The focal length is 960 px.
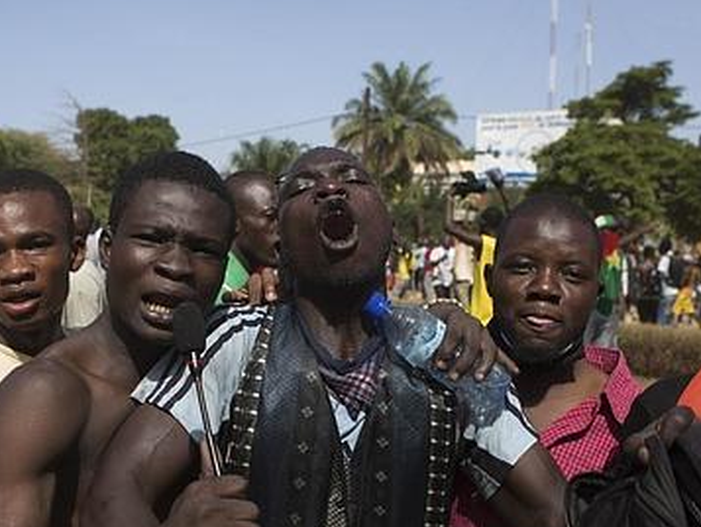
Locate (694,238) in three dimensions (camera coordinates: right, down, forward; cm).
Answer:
(1116, -81, 3178)

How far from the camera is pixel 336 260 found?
6.59 feet

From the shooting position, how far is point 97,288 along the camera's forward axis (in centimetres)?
589

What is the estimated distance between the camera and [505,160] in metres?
52.3

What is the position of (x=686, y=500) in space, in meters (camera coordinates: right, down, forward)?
(0.60, 0.42, 1.75)

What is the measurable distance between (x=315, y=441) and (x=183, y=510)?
47 cm

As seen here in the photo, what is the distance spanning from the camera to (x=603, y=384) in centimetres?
272

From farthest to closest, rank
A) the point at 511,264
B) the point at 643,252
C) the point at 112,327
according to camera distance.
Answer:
1. the point at 643,252
2. the point at 511,264
3. the point at 112,327

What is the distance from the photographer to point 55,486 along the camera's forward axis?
6.36 ft

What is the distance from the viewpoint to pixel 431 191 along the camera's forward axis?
1849 inches

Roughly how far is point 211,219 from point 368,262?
0.38m

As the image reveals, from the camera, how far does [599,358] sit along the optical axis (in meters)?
2.81

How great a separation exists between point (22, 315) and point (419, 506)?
51.2 inches

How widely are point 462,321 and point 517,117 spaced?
5241 centimetres

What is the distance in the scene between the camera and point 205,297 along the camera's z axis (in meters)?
2.13

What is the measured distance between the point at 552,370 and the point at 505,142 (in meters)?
51.5

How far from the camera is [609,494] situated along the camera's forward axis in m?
1.85

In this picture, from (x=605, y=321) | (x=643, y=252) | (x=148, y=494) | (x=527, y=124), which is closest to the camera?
(x=148, y=494)

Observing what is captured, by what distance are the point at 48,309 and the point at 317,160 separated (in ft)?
3.46

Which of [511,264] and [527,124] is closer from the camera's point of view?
[511,264]

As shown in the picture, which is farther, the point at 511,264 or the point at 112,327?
the point at 511,264

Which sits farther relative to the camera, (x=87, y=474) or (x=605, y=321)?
(x=605, y=321)

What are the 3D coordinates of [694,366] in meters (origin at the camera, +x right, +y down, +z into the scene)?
(4.31, 1.29, 12.32)
